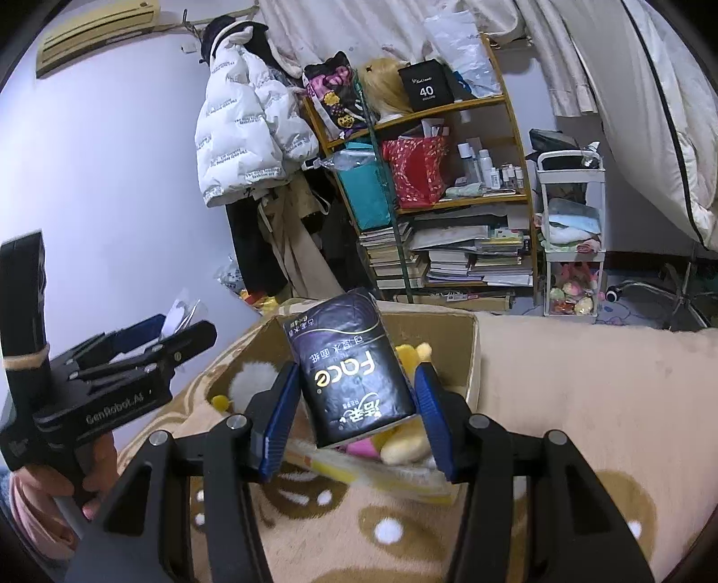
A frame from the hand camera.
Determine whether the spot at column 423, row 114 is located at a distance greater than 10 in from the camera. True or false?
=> true
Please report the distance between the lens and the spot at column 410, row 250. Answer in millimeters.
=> Estimated at 1041 mm.
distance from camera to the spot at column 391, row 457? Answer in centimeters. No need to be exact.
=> 14 cm or so.
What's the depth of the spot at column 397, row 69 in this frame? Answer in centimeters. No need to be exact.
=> Looks like 69 cm.
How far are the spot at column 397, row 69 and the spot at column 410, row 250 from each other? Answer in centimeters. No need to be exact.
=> Just about 69 cm.
